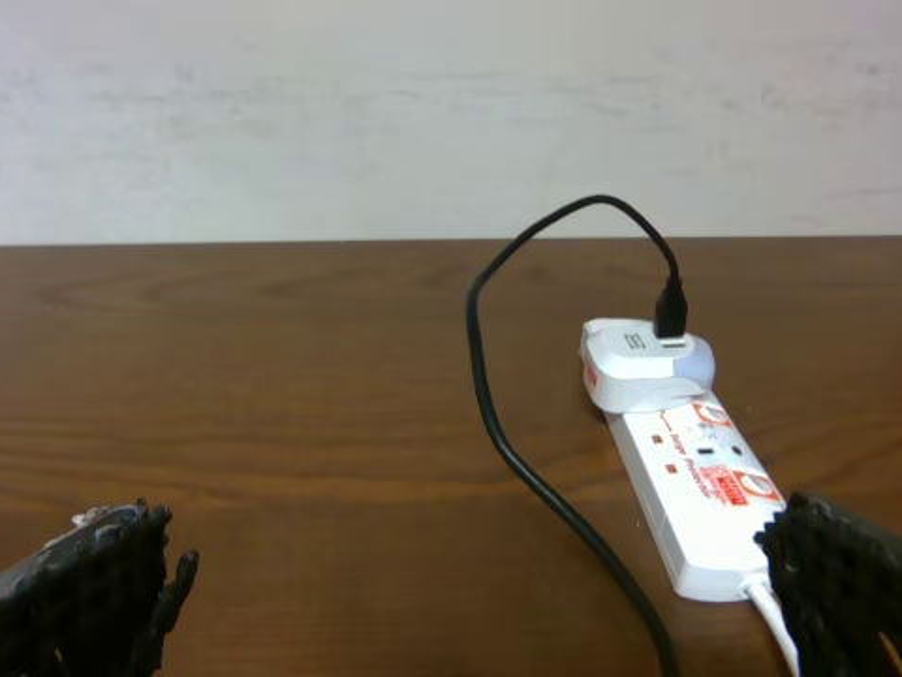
[request] Measure longest side of the white adapter at pixel (x=705, y=488). Measure in metres. Just the number.
[reply] 0.154
[request] What depth would a depth sensor at the camera report for the white adapter at pixel (x=705, y=488)? Measure in metres. Just the number.
[reply] 0.292
